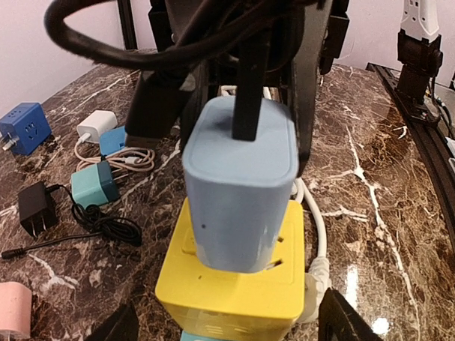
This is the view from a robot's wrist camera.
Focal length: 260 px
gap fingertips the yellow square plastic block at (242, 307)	13 millimeters.
